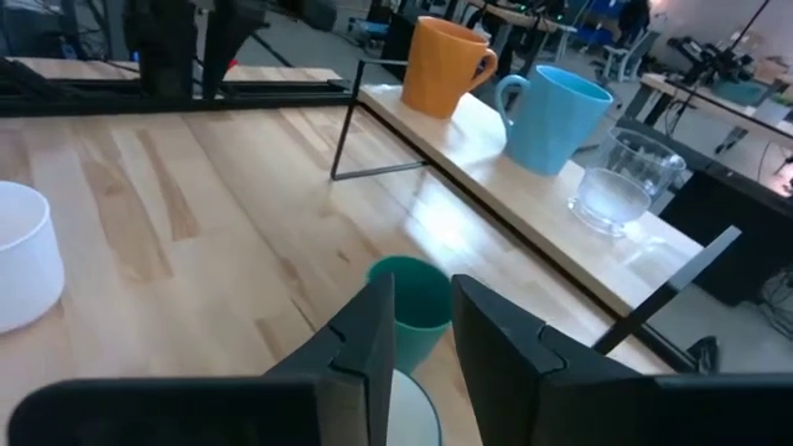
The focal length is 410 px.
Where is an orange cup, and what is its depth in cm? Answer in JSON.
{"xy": [450, 50], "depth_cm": 45.1}
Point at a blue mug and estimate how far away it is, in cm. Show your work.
Location: (563, 104)
Edge pixels: (497, 84), (584, 142)
Span in the image = √((584 - 497)² + (142 - 84)²) = 105 px
Real span ≈ 11.4 cm
Depth = focal length × real span / span in the image = 410 × 11.4 / 105 = 44.5 cm
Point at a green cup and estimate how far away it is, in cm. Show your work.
Location: (423, 285)
Edge pixels: (400, 256), (431, 349)
Span in the image = √((431 - 400)² + (349 - 256)²) = 98 px
Real span ≈ 8.2 cm
Depth = focal length × real span / span in the image = 410 × 8.2 / 98 = 34.3 cm
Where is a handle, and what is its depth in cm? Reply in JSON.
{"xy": [513, 79], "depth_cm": 43.8}
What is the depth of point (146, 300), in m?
0.360
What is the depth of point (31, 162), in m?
0.449
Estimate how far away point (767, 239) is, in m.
2.086
